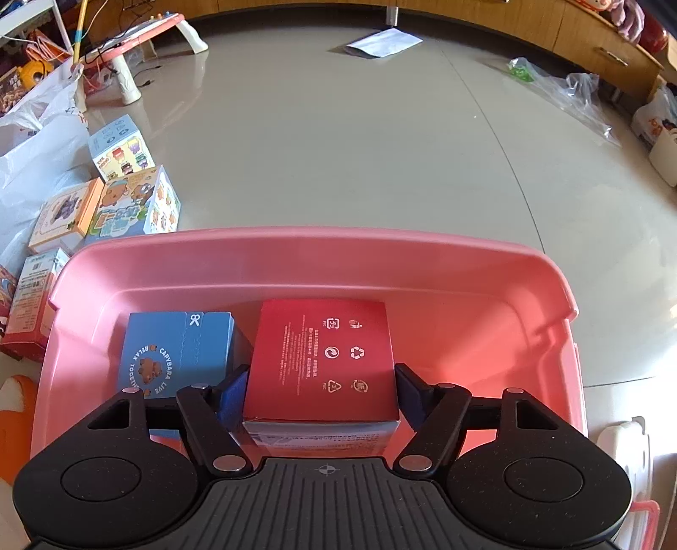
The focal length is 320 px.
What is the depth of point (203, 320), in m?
0.162
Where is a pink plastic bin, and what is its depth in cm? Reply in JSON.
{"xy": [480, 316], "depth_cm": 17.1}
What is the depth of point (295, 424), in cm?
10.7
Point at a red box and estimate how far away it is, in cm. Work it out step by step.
Position in the image: (320, 388)
Edge pixels: (249, 377), (394, 377)
Apparent size = 394 - 249 = 145 px
True size ~ 5.7 cm
Depth = focal length * true size / apparent size = 320 * 5.7 / 145 = 12.6 cm
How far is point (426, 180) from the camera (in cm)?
38.0
